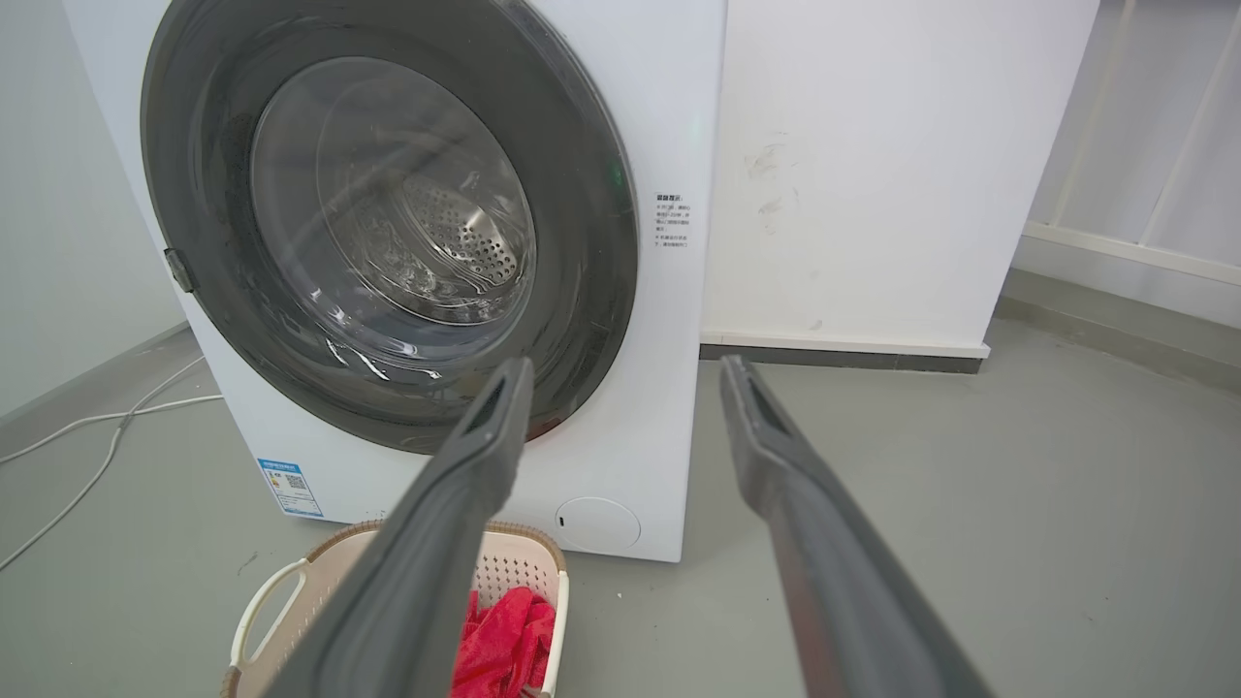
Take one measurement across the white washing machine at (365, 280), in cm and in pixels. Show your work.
Actual span ≈ 54.4 cm
Edges: (174, 280), (703, 280)
Apparent span = 703 - 174 = 529 px
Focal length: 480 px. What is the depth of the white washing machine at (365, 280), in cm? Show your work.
Distance = focal length · actual span / apparent span = 480 · 54.4 / 529 = 49.4 cm
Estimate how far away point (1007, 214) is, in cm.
92.0
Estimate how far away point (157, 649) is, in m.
0.583
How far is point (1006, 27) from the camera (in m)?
0.775
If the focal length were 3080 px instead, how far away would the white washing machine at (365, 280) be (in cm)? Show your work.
Distance = focal length · actual span / apparent span = 3080 · 54.4 / 529 = 316.7 cm
